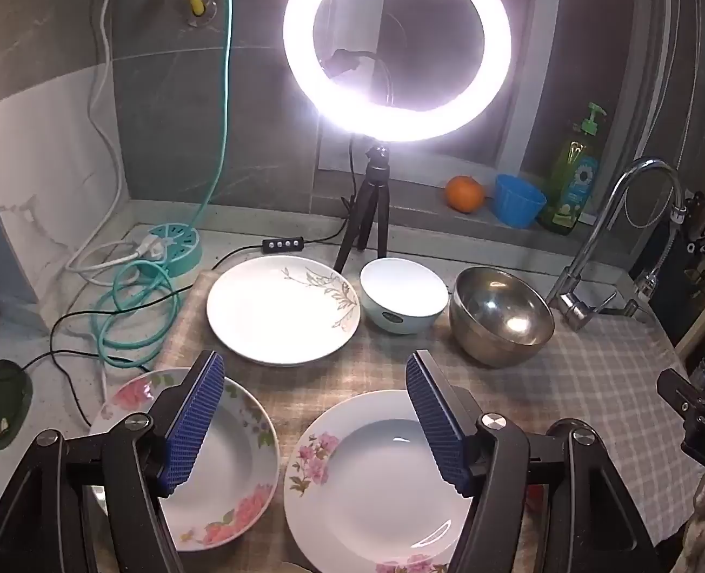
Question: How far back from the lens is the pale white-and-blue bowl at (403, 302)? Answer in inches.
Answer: ~15.3 inches

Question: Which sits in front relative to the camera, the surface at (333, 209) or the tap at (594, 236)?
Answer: the tap at (594, 236)

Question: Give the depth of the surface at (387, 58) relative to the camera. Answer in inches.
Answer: ~19.1 inches

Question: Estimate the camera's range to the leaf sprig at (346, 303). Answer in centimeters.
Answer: ~43.2 centimeters

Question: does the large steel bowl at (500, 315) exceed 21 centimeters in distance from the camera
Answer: yep

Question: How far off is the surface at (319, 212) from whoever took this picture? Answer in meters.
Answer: ~0.562 meters

